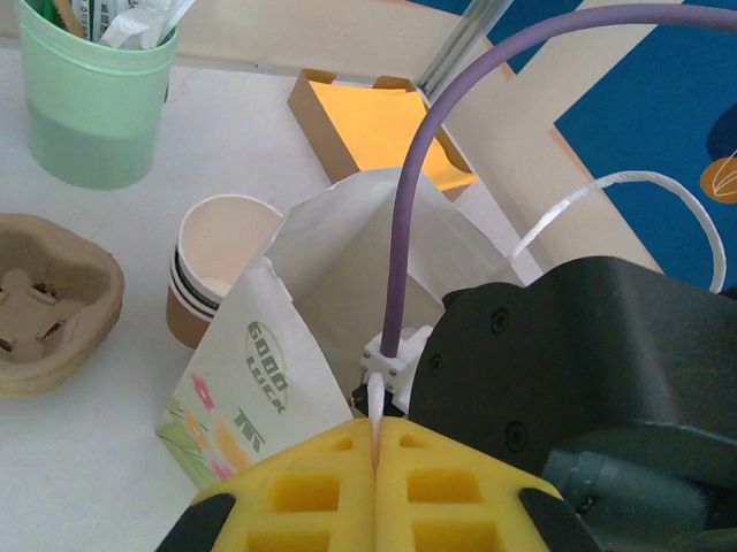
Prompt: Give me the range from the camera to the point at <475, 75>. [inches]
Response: approx. 6.4 in

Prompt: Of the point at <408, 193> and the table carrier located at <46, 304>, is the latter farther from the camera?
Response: yes

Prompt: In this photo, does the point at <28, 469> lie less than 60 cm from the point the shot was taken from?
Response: yes

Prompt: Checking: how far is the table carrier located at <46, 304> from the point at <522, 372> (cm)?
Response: approx. 34.6 cm

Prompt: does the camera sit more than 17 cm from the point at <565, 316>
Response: no

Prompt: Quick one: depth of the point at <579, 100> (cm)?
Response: approx. 71.1 cm

